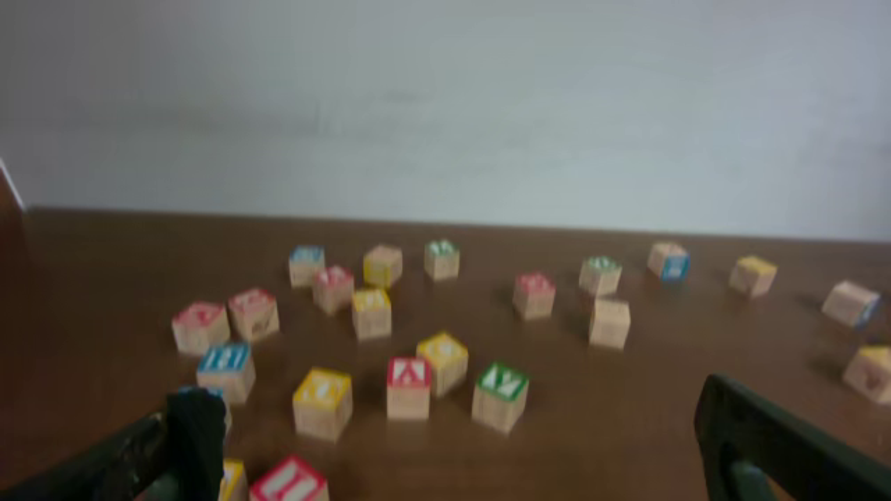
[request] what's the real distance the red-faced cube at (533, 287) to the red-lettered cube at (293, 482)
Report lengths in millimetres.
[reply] 272
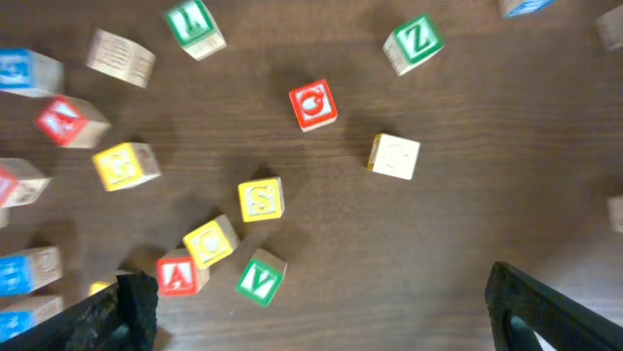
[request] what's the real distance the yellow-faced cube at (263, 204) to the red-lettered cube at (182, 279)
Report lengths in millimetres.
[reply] 89
